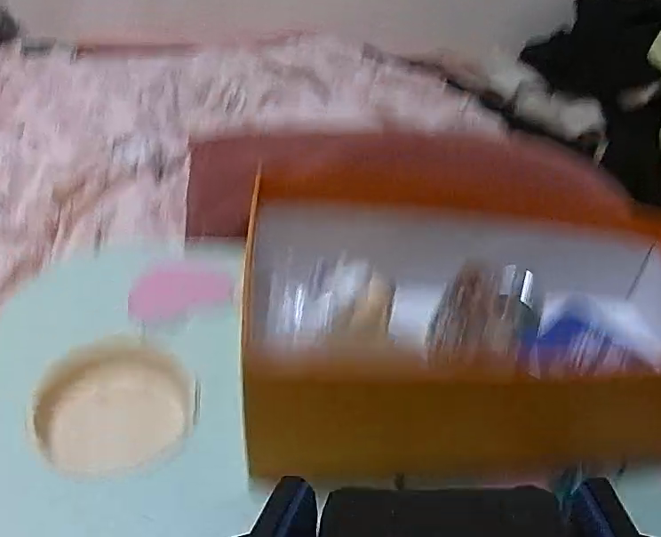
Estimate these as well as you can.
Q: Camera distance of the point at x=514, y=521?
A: 10.1 centimeters
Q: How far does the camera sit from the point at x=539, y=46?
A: 122.5 centimeters
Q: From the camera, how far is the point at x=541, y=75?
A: 122.5 centimeters
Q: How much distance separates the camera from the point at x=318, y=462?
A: 18.9 centimeters
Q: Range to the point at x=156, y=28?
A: 121.0 centimeters
